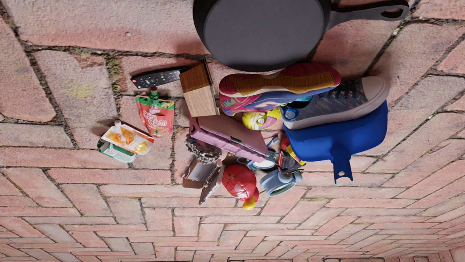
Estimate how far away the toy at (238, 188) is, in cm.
108.7
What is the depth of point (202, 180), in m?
1.02
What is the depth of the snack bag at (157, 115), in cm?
76.8
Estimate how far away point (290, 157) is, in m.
0.92
